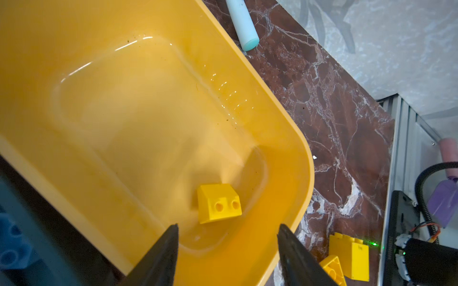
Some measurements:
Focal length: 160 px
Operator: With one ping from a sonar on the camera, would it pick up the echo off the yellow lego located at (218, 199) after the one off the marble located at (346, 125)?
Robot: No
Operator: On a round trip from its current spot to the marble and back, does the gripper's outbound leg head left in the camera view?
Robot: No
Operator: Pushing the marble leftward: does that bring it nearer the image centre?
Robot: Yes
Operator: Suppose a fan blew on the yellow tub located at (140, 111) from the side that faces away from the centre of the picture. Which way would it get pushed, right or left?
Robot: Right
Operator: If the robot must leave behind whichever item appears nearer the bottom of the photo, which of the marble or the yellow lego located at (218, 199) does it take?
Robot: The marble
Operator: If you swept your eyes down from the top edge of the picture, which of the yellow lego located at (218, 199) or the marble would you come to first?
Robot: The marble
